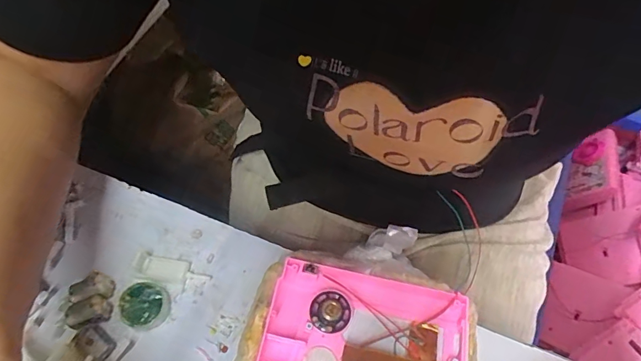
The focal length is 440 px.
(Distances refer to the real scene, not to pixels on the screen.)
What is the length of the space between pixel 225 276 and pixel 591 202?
708mm

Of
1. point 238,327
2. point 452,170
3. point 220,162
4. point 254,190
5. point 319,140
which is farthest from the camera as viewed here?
point 220,162

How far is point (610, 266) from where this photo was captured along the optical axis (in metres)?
0.684

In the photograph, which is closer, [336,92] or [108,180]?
[336,92]

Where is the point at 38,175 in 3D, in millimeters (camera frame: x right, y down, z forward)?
(-176, -3, 275)

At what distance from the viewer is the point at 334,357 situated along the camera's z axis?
295mm

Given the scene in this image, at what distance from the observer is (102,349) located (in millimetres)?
307

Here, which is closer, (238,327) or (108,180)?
(238,327)

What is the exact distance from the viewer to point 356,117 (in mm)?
260

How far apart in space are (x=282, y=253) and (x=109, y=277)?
0.133 metres

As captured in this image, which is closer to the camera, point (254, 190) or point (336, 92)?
point (336, 92)

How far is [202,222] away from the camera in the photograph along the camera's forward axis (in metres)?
0.375

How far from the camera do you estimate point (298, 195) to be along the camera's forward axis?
414 millimetres

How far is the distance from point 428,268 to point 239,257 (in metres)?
0.182

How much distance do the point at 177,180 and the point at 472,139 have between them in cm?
85.9

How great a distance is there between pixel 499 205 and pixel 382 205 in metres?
0.132

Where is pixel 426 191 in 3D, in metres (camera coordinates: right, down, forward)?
(0.109, 0.011, 0.454)

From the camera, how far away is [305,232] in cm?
44.9

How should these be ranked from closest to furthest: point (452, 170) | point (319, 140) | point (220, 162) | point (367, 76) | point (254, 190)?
point (367, 76) < point (452, 170) < point (319, 140) < point (254, 190) < point (220, 162)

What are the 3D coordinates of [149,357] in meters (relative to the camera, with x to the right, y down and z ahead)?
(-0.123, 0.127, 0.316)

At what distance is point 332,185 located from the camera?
0.423 metres

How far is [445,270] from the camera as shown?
42.1 centimetres

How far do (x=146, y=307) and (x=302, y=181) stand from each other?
0.560ft
